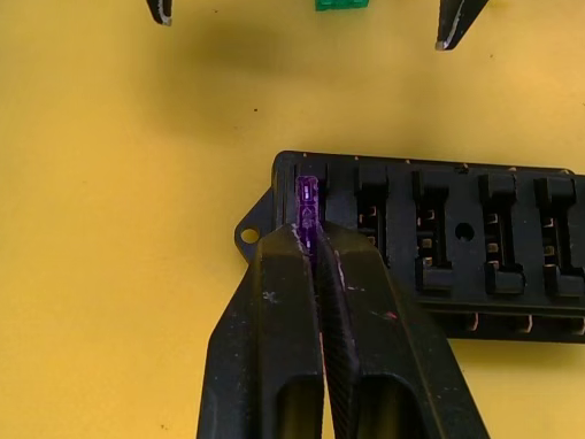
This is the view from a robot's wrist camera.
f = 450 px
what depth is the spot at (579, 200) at 11.8 cm
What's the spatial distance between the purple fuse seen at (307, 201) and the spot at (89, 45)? 9.0 cm
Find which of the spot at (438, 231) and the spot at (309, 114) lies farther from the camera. the spot at (309, 114)
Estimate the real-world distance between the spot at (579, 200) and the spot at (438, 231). 3.8 cm
